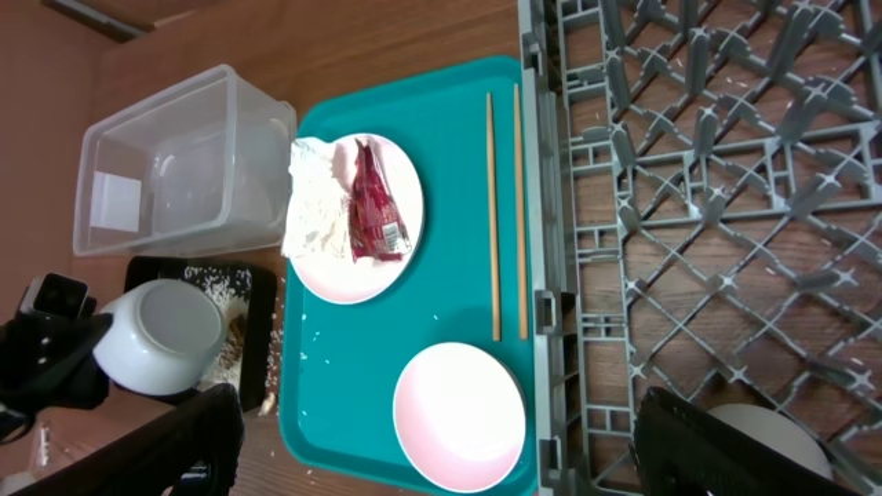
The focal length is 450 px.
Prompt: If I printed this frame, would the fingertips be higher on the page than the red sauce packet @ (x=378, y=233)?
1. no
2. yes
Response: 1.

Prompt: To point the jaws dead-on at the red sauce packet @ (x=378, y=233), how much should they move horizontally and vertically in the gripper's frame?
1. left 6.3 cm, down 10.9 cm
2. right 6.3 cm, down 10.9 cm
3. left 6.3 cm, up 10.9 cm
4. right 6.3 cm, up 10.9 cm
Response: 1.

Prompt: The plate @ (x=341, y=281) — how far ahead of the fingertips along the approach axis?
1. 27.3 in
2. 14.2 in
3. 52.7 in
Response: 2.

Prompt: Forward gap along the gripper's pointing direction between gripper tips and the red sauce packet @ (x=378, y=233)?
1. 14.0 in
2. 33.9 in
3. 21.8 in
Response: 1.

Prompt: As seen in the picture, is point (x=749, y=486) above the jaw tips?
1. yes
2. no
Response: 2.

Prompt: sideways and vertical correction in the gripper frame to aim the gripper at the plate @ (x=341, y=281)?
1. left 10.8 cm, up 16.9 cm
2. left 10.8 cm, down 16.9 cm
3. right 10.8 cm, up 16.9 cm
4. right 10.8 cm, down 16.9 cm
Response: 2.

